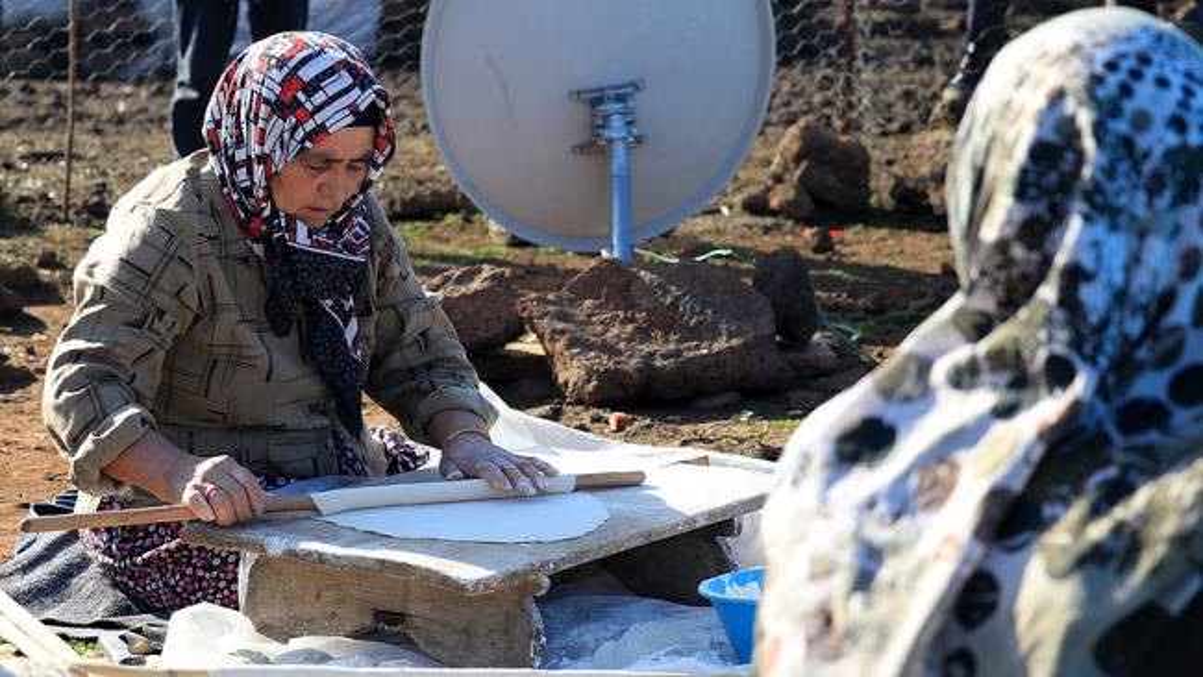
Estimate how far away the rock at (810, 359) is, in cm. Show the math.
Edge pixels: (788, 366), (836, 353)
Real size ≈ 16.5 cm
Size in pixels = √((836 - 788)² + (366 - 353)²) = 50 px
Focal length ≈ 1640 px
Depth = focal length · real size / size in pixels = 1640 · 16.5 / 50 = 541.2 cm
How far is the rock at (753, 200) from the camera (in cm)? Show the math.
Edge pixels: (739, 200), (769, 200)
Real size ≈ 14.6 cm
Size in pixels = 769 - 739 = 30 px
Depth = focal length · real size / size in pixels = 1640 · 14.6 / 30 = 798.1 cm
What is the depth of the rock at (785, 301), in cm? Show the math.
Edge pixels: (764, 254), (808, 342)
Real size ≈ 33.5 cm
Size in pixels = √((808 - 764)² + (342 - 254)²) = 98 px
Depth = focal length · real size / size in pixels = 1640 · 33.5 / 98 = 560.6 cm
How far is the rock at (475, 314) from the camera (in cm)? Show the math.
Edge pixels: (429, 292), (510, 270)
Real size ≈ 27.2 cm
Size in pixels = √((510 - 429)² + (292 - 270)²) = 84 px
Depth = focal length · real size / size in pixels = 1640 · 27.2 / 84 = 531.0 cm
